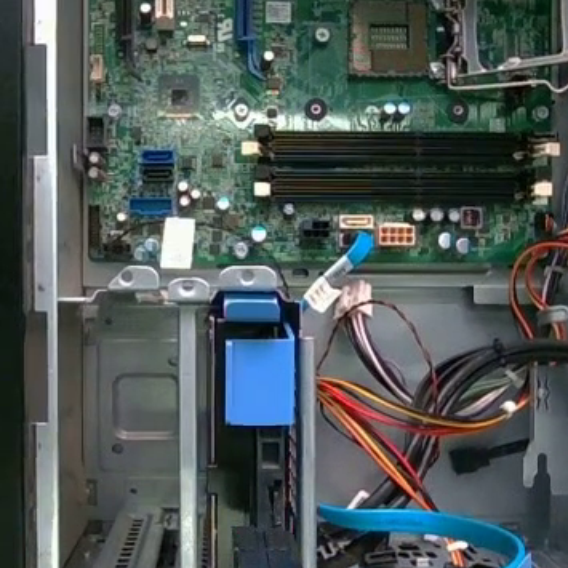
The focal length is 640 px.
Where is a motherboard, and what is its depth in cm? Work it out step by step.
Location: (272, 103)
Edges: (88, 93), (551, 93)
Span in the image = 551 - 88 = 463 px
Physical span ≈ 24.1 cm
Distance from the camera = focal length * physical span / span in the image = 640 * 24.1 / 463 = 33.3 cm
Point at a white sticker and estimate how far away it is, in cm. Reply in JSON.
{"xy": [180, 231], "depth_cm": 27.3}
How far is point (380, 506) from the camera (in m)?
0.274
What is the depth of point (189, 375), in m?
0.194
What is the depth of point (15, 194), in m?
0.174
